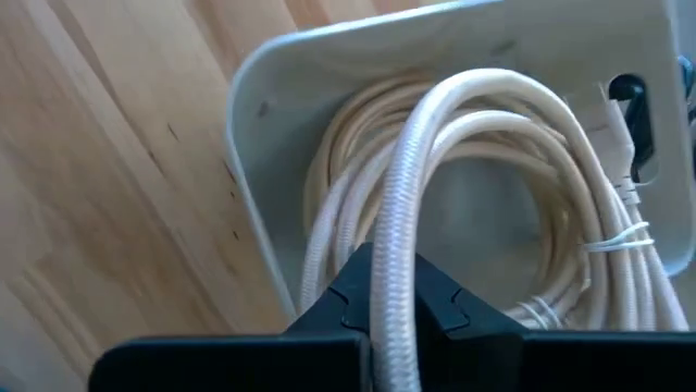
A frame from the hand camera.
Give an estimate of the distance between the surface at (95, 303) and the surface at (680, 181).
29.8 centimetres

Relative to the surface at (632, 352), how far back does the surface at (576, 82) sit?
14.6 centimetres

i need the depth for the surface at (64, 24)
14.3 centimetres

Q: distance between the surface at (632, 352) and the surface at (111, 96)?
18.6 centimetres

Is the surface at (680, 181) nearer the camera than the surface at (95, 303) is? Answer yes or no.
No

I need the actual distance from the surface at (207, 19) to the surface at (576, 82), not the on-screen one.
18.7 centimetres

